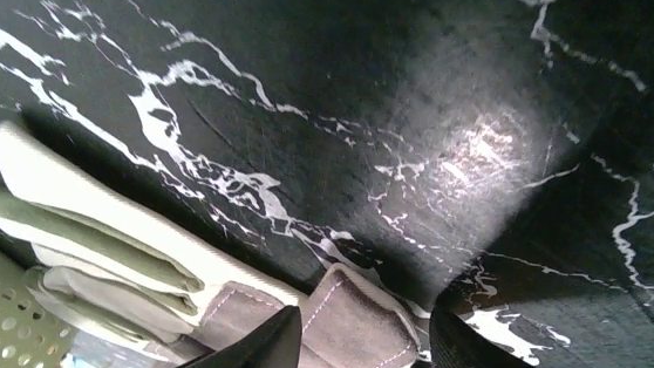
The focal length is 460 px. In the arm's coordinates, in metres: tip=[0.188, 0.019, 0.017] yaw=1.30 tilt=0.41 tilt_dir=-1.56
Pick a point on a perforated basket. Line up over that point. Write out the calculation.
Perforated basket: at (35, 339)
Spot straight below the gripper: (365, 313)
Gap right in the picture: about -0.266 m
Gap up in the picture: about -0.195 m
Picture right, in the arm's axes = (cos(yaw), sin(yaw)) = (cos(1.30), sin(1.30)) = (0.267, 0.964)
Picture up, in the arm's axes = (-sin(yaw), cos(yaw)) = (-0.964, 0.267)
Move = gap right * picture right + gap up * picture up = -0.266 * (0.267, 0.964) + (-0.195) * (-0.964, 0.267) = (0.117, -0.308) m
Target = tip + move = (0.188, 0.019) + (0.117, -0.308) = (0.305, -0.289) m
Length of the move = sqrt(0.117^2 + (-0.308)^2) = 0.329 m
Lined up before moving (within 0.02 m)? 0.329 >= 0.02, so no
